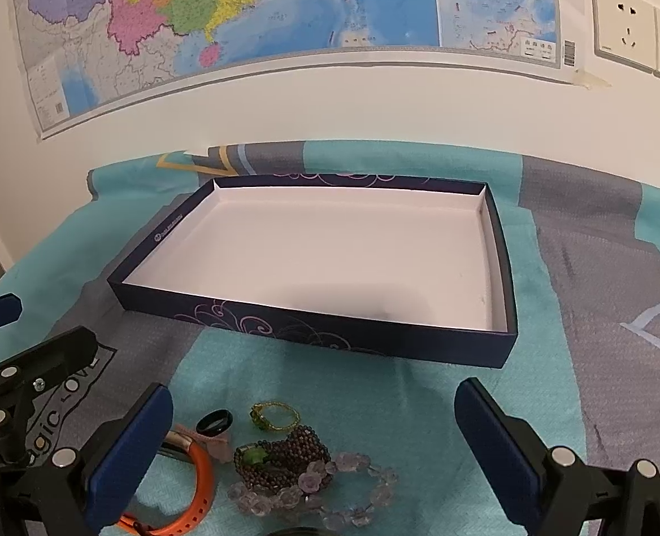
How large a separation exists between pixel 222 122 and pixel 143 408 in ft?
1.394

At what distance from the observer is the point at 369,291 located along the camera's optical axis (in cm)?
24.5

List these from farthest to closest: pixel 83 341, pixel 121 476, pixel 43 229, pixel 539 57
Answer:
1. pixel 43 229
2. pixel 539 57
3. pixel 83 341
4. pixel 121 476

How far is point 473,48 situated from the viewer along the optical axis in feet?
0.943

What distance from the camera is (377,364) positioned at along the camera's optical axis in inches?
7.79

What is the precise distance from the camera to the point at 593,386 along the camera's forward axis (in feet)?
0.518

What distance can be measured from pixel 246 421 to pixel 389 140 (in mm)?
332

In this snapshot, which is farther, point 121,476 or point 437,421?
point 437,421

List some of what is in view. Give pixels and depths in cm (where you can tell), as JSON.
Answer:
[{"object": "orange wristband", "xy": [200, 491], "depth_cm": 12.7}, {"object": "gold ring", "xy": [273, 415]}, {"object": "dark blue box", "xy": [502, 260], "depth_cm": 22.2}, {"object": "black ring", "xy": [217, 421]}, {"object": "clear bead bracelet", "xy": [355, 497]}]

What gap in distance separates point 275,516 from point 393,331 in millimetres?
114

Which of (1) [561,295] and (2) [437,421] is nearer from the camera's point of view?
(2) [437,421]

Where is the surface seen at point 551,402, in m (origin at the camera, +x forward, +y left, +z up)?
(0.157, -0.128, -0.074)

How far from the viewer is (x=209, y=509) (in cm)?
13.3

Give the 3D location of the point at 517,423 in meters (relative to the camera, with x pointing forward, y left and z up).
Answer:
(0.077, -0.051, -0.041)

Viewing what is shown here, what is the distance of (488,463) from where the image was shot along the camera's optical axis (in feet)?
0.260

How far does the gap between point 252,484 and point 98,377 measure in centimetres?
15.3

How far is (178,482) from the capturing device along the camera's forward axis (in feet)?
0.472

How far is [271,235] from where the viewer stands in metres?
0.316
